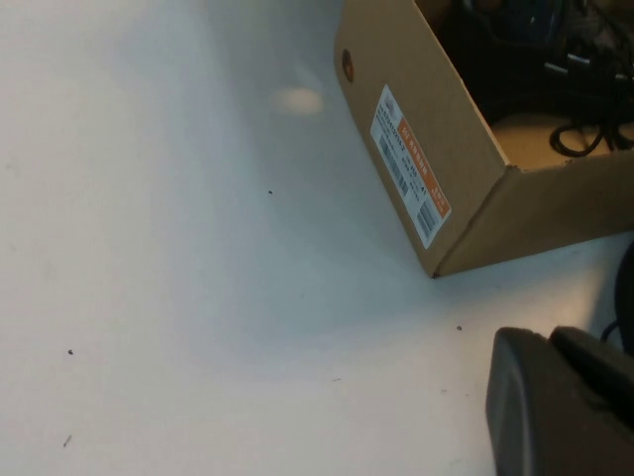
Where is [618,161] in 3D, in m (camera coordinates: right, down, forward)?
(0.173, -0.051, 0.344)

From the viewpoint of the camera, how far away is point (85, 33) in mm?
490

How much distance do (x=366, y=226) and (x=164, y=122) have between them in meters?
0.172

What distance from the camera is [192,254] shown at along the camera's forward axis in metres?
0.405

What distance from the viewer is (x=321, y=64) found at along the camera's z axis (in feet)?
1.679

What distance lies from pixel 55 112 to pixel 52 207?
0.084 meters

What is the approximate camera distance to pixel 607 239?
467 millimetres

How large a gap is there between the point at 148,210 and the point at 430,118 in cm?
19.9

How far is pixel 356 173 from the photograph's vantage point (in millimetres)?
460

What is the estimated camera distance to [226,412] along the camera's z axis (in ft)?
1.171

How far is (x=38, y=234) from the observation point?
1.297 ft

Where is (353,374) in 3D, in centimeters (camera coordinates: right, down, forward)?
(2.5, 7.8, 38.0)

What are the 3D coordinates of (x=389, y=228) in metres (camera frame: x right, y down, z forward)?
(0.056, -0.017, 0.441)

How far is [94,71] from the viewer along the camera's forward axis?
471mm

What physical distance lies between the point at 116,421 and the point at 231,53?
31.0 centimetres

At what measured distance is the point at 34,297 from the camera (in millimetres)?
374

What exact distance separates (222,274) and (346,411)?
4.73 inches

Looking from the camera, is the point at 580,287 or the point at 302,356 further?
the point at 580,287

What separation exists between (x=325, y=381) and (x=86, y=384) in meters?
0.141

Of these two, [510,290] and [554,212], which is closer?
[554,212]

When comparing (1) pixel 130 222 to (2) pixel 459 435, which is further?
(1) pixel 130 222
